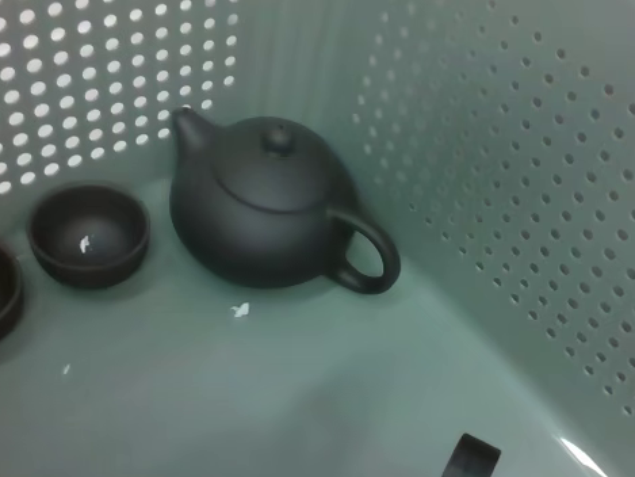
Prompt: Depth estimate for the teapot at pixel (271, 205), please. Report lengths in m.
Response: 0.332 m

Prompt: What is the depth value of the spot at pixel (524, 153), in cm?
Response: 29.7 cm

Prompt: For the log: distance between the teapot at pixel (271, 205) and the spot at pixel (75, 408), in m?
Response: 0.108 m

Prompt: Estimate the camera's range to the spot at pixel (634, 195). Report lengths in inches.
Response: 10.6 in

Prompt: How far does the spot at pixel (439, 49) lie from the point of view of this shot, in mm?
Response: 306 mm

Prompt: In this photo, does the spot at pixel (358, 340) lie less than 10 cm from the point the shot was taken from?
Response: no

